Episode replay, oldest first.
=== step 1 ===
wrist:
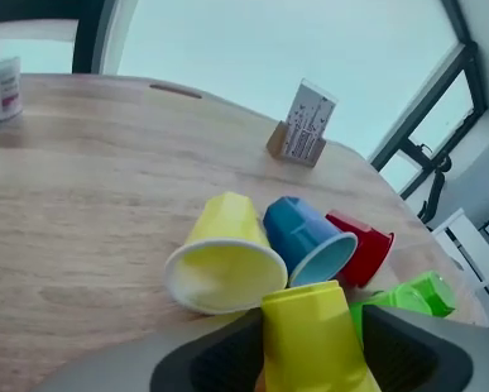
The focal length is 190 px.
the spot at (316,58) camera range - 28 inches
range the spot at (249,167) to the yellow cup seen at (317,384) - 11 inches
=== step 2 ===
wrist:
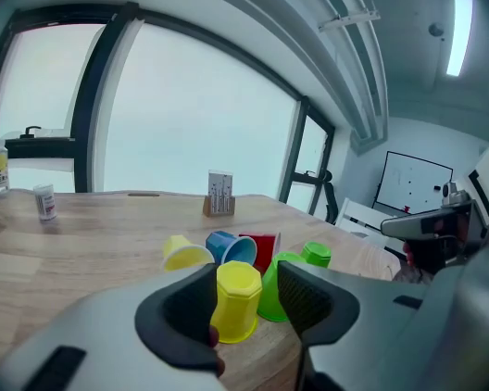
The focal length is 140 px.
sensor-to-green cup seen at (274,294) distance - 6 inches
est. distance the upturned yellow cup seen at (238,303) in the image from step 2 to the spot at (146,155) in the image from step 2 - 36 inches
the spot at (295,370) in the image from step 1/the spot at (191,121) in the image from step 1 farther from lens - the spot at (191,121) in the image from step 1
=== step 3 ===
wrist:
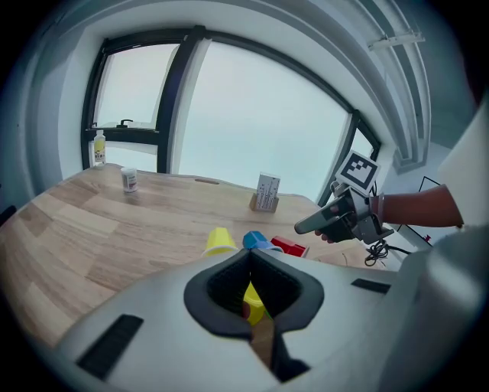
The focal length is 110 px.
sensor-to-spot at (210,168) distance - 35 inches
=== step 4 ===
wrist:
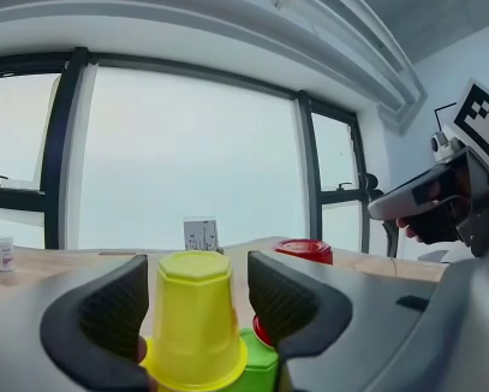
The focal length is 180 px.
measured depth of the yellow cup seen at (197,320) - 4 inches
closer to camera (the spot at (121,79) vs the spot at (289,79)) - the spot at (121,79)
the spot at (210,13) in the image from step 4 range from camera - 28 inches
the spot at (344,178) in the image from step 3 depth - 6 inches
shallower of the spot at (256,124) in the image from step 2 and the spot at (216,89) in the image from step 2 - the spot at (216,89) in the image from step 2
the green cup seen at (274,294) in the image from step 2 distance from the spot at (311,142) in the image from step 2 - 75 inches
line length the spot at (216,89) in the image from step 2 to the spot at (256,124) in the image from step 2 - 17 inches
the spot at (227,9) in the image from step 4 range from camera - 29 inches
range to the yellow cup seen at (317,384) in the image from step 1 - 2 inches
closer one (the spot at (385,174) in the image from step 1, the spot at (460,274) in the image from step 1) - the spot at (460,274) in the image from step 1
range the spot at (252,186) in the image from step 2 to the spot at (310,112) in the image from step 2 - 45 inches
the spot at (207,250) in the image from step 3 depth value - 6 inches
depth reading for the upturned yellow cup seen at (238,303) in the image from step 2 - 4 inches
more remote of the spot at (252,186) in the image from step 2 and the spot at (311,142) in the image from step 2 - the spot at (311,142) in the image from step 2
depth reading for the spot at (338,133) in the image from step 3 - 39 inches
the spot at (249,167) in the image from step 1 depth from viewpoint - 11 inches
